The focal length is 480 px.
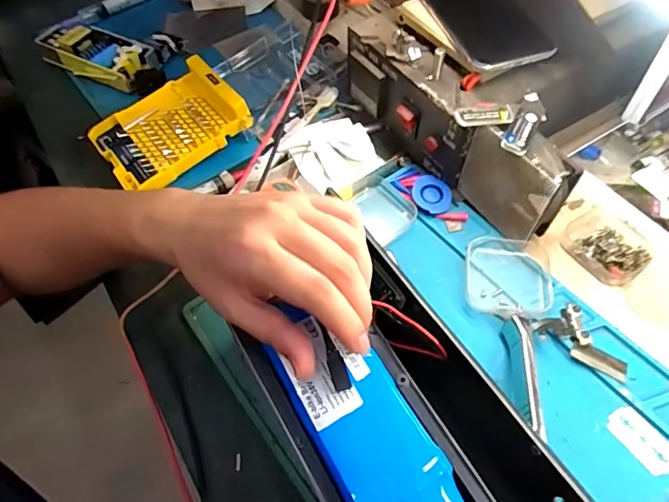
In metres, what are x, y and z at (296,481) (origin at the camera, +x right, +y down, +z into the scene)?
(-0.024, 0.146, 0.304)

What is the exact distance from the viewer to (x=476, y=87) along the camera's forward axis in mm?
387

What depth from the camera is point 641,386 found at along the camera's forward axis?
1.097ft

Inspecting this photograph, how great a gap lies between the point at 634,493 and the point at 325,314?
0.230m

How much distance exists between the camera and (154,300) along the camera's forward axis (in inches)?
14.54

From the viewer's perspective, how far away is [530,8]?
0.497 meters

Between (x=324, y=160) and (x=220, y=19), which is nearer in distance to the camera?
(x=324, y=160)

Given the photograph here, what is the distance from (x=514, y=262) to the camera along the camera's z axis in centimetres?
39.0

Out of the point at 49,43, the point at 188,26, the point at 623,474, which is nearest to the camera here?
the point at 623,474

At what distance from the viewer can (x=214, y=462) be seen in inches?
12.45

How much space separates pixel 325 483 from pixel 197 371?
0.447 ft

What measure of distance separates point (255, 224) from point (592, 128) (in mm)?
385

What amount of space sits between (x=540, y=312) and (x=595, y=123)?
9.11 inches

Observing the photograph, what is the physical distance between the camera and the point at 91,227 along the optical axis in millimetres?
335

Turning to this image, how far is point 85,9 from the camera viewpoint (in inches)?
23.04

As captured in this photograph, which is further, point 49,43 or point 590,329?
point 49,43

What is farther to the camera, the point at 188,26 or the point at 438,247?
the point at 188,26

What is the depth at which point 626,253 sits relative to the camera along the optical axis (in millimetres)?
386

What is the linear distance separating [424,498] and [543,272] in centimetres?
20.6

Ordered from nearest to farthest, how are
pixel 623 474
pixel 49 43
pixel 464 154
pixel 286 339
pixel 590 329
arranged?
pixel 286 339 < pixel 623 474 < pixel 590 329 < pixel 464 154 < pixel 49 43

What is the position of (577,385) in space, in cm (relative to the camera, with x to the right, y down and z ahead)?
(17.0, 9.4, 33.6)

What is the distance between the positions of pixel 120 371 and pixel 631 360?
3.556 feet

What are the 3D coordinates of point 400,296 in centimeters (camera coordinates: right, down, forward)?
(4.5, 3.1, 32.8)
